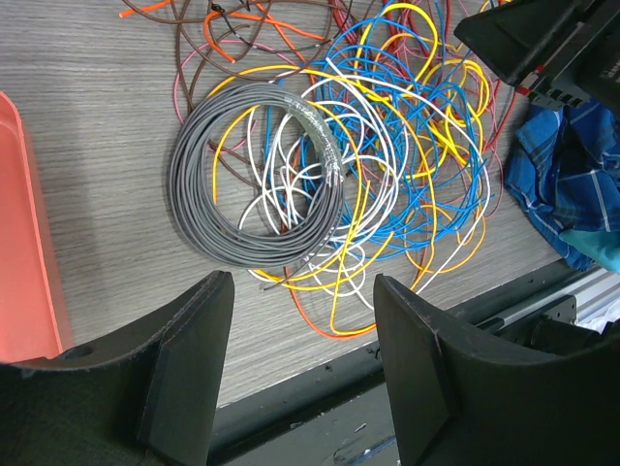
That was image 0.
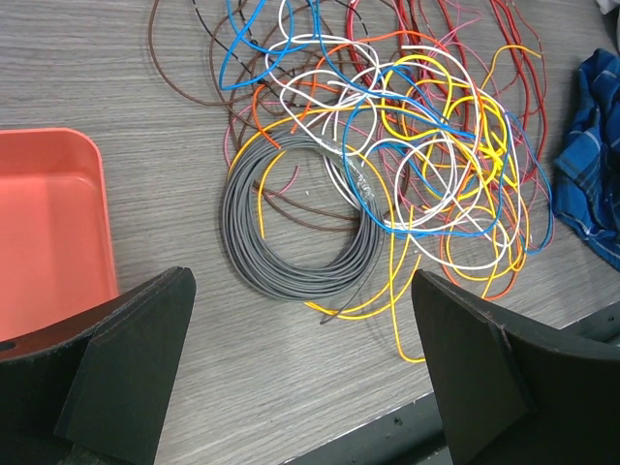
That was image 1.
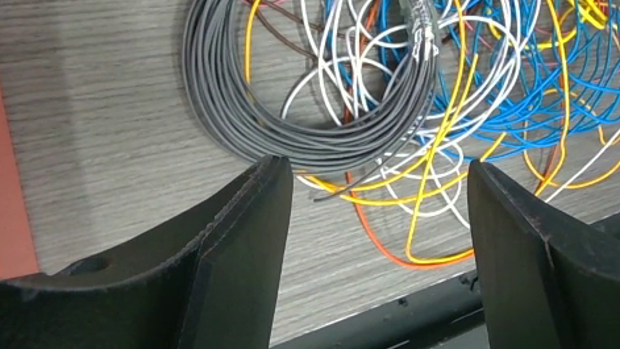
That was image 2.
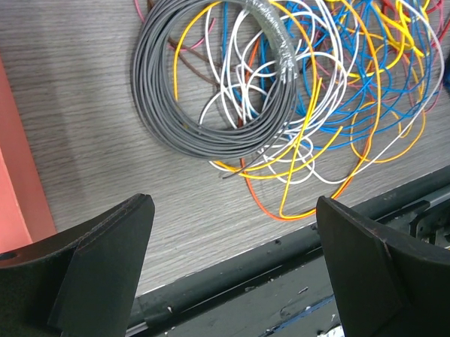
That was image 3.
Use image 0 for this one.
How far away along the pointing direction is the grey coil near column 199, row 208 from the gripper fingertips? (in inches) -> Approx. 3.2 in
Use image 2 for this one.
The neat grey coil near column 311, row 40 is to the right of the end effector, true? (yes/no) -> No
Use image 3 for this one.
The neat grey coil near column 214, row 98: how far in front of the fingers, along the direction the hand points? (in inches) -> Approx. 3.8 in
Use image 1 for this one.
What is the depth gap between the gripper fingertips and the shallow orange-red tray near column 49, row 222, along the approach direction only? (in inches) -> Approx. 2.2 in
